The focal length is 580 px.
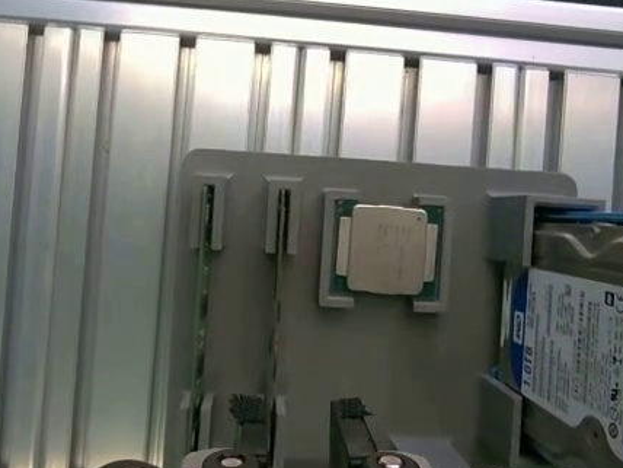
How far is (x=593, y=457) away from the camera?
0.731 ft

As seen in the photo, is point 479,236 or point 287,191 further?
point 479,236

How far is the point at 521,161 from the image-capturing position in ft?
1.034

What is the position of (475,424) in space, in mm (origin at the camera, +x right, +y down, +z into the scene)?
(85, 99, 310)

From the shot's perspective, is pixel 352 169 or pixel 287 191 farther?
pixel 352 169

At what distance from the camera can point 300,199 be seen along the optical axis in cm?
29.3

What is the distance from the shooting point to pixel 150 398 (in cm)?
29.7

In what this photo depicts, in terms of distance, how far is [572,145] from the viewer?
0.317 m

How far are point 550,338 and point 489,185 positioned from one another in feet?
0.289

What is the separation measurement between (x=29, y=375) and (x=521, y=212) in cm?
25.8

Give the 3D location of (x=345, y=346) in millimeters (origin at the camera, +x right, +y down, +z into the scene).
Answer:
(17, 57, 299)

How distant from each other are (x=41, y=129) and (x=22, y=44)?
45 mm

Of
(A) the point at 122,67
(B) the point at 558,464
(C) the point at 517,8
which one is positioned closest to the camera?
(B) the point at 558,464

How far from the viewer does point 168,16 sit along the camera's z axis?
0.290 metres

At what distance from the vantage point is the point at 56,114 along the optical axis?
11.31 inches

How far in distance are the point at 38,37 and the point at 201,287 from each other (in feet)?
0.527

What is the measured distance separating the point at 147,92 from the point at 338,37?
105 mm

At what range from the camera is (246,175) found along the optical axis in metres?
0.292

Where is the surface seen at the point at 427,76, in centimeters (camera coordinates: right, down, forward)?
(6.2, -8.4, 30.7)

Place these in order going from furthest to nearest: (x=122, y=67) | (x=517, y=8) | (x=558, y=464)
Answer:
(x=517, y=8) → (x=122, y=67) → (x=558, y=464)

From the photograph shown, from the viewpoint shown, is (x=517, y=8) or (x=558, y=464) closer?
(x=558, y=464)

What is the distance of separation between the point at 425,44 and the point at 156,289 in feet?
0.633

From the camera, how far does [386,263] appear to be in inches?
11.28
